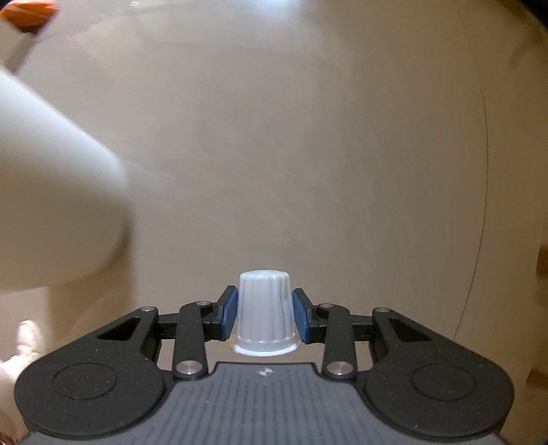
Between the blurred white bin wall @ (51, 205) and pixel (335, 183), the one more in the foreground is the blurred white bin wall @ (51, 205).
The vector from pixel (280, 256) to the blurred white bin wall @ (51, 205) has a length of 0.246 m.
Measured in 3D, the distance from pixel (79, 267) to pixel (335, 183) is 0.328 m.
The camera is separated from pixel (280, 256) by 0.296 m.
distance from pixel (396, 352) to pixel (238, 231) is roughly 0.253 m
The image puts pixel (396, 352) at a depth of 0.060 m.
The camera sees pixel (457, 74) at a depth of 0.296 m.
